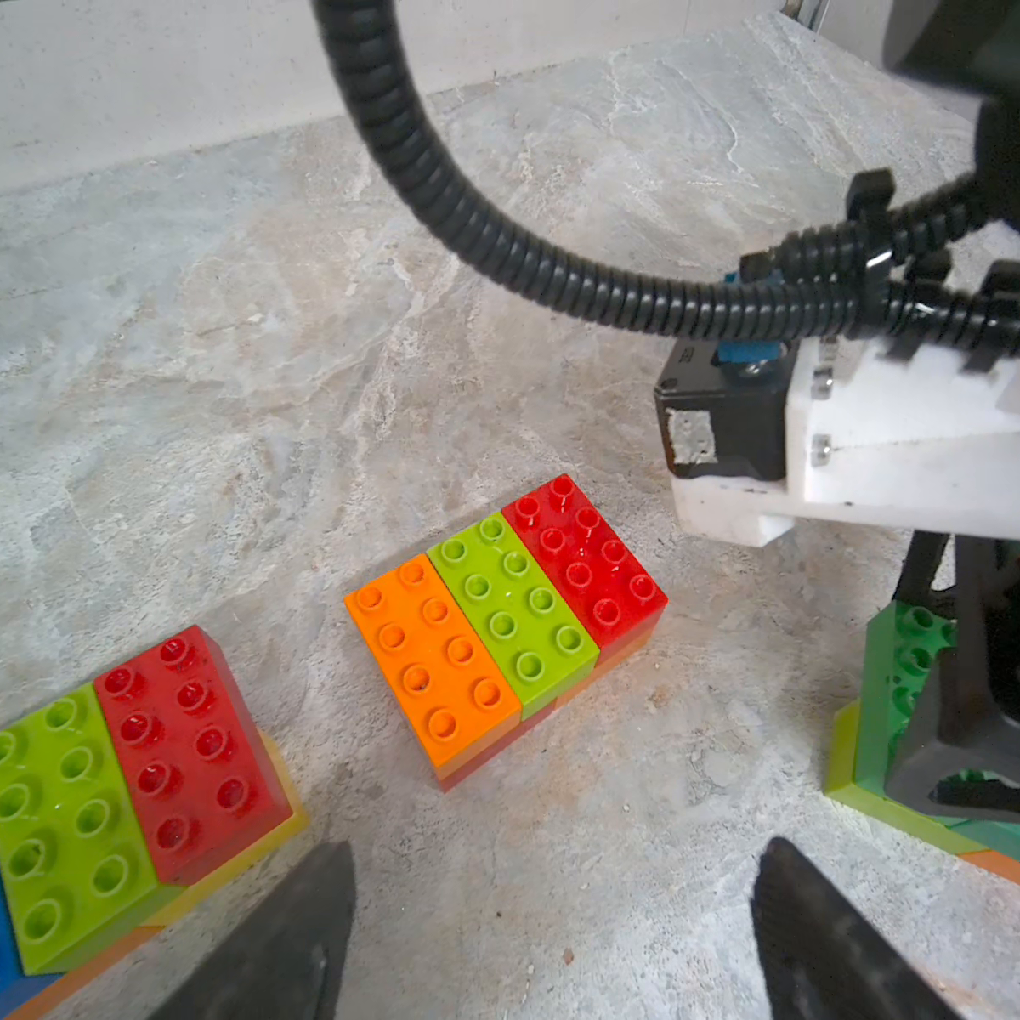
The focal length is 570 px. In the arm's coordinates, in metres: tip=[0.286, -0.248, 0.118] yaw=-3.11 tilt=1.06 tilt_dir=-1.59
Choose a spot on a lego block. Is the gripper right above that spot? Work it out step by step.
Lego block: pixel (540, 646)
Where the gripper would land: (531, 897)
Error right in the picture ≈ 0.000 m
Error up in the picture ≈ 0.065 m
Picture right, in the arm's axes = (cos(yaw), sin(yaw)) = (cos(-3.11), sin(-3.11)) = (-1.000, -0.032)
Picture up, in the arm's axes = (-sin(yaw), cos(yaw)) = (0.032, -1.000)
Move = error right * picture right + error up * picture up = 0.000 * (-1.000, -0.032) + 0.065 * (0.032, -1.000) = (0.002, -0.065) m
New position = tip + move = (0.286, -0.248) + (0.002, -0.065) = (0.288, -0.313) m
Distance to move = sqrt(0.002^2 + (-0.065)^2) = 0.065 m
Lined up (within 0.02 m)? 0.065 >= 0.02, so no
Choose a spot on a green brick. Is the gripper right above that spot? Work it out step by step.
Green brick: pixel (70, 847)
Where the gripper would land: (531, 897)
Error right in the picture ≈ -0.124 m
Error up in the picture ≈ 0.009 m
Picture right, in the arm's axes = (cos(yaw), sin(yaw)) = (cos(-3.11), sin(-3.11)) = (-1.000, -0.032)
Picture up, in the arm's axes = (-sin(yaw), cos(yaw)) = (0.032, -1.000)
Move = error right * picture right + error up * picture up = -0.124 * (-1.000, -0.032) + 0.009 * (0.032, -1.000) = (0.124, -0.005) m
New position = tip + move = (0.286, -0.248) + (0.124, -0.005) = (0.410, -0.253) m
Distance to move = sqrt(0.124^2 + (-0.005)^2) = 0.124 m
Lined up (within 0.02 m)? 0.124 >= 0.02, so no
